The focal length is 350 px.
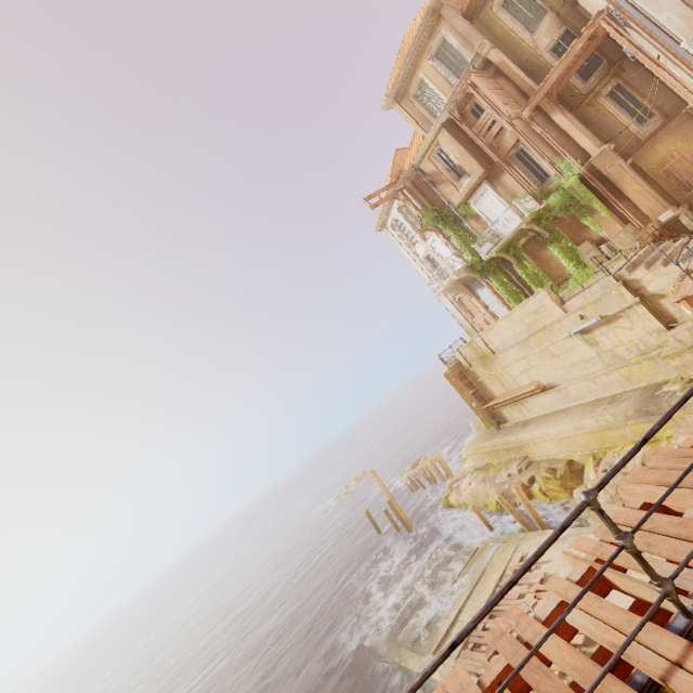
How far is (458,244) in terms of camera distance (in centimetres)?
2388

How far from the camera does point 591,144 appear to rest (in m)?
16.8

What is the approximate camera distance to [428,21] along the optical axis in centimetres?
1947

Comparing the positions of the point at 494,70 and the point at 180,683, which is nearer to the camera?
the point at 494,70

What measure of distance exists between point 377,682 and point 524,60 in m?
32.2

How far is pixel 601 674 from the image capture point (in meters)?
2.16

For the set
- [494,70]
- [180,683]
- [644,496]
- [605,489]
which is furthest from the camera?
[180,683]

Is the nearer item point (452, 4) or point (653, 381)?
point (653, 381)

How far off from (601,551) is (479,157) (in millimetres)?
22532

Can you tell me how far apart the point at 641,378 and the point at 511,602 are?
1029cm

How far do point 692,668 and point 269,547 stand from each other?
80.8 m

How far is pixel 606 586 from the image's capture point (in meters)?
3.14

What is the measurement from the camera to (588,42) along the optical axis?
16.0 m

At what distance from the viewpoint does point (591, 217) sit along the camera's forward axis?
17828 mm

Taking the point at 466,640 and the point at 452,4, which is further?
the point at 452,4

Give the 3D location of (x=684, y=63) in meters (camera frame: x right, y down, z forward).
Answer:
(11.44, -9.57, 11.71)

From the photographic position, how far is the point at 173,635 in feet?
191

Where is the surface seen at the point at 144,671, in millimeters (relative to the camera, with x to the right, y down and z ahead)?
(-28758, 46337, 49344)

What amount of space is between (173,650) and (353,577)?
132ft

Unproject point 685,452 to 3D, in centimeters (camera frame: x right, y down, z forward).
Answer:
(348, 108, 355)

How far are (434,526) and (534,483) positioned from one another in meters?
10.8

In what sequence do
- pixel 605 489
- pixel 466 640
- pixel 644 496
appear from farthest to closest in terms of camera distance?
pixel 605 489 → pixel 466 640 → pixel 644 496

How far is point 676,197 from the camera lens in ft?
54.9
